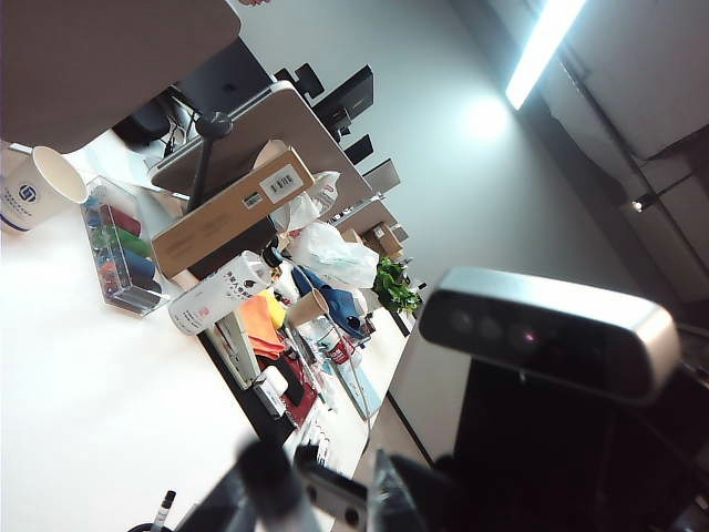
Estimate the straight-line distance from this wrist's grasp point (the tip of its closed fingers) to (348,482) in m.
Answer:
0.128

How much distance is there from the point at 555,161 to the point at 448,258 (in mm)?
1293

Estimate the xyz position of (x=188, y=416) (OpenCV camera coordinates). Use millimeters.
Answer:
(-235, 199, 676)

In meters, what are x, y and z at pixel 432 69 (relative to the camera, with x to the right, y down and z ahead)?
(0.617, -1.786, 4.547)

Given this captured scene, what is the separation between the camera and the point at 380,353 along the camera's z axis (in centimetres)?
210.3

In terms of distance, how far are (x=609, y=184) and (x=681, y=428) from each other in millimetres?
4861

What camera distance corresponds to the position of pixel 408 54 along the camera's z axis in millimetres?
4549

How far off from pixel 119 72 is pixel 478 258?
4217 mm

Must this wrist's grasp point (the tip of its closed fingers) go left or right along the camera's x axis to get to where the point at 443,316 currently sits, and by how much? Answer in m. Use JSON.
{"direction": "right", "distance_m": 0.037}

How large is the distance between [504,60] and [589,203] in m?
1.493

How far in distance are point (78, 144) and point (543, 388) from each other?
0.747 meters

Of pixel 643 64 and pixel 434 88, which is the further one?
pixel 434 88

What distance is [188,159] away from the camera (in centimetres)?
91.8

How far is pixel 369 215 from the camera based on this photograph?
2.560m

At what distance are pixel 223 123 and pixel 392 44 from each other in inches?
165.61

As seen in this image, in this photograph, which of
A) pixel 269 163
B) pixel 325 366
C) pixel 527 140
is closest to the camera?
pixel 269 163

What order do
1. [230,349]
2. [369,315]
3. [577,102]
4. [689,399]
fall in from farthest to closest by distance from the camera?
1. [577,102]
2. [369,315]
3. [230,349]
4. [689,399]

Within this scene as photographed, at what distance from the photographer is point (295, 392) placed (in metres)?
0.989

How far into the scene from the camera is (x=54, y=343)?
538mm

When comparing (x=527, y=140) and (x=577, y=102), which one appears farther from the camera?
(x=527, y=140)

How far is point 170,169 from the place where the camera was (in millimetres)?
924

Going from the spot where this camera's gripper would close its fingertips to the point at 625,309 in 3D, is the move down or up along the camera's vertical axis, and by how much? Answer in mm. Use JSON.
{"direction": "up", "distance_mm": 26}

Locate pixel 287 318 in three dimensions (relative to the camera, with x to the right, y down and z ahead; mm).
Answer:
(-189, 126, 1236)

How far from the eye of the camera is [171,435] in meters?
0.620

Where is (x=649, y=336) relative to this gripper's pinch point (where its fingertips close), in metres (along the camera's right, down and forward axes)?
(0.086, -0.019, 0.041)

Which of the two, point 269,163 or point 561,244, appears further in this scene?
point 561,244

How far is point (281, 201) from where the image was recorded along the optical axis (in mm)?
815
